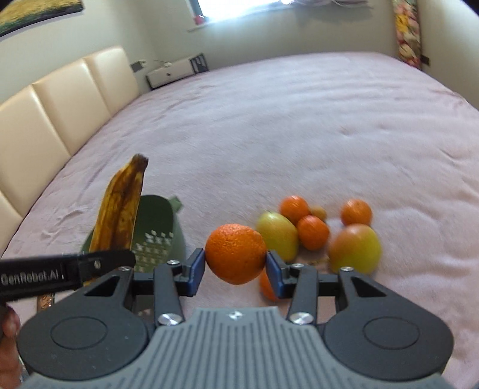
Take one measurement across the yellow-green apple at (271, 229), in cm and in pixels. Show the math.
True size ~ 6.5 cm
Edge pixels: (257, 220), (298, 248)
Size in the image = sqrt((298 - 257)**2 + (248 - 220)**2) = 50 px
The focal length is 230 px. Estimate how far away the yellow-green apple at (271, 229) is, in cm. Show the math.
Distance = focal length * true size / size in the image = 230 * 6.5 / 50 = 29.9 cm
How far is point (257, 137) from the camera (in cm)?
54.4
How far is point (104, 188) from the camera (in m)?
0.597
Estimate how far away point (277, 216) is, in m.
0.288
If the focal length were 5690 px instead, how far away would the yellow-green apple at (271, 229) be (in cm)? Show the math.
Distance = focal length * true size / size in the image = 5690 * 6.5 / 50 = 739.7 cm
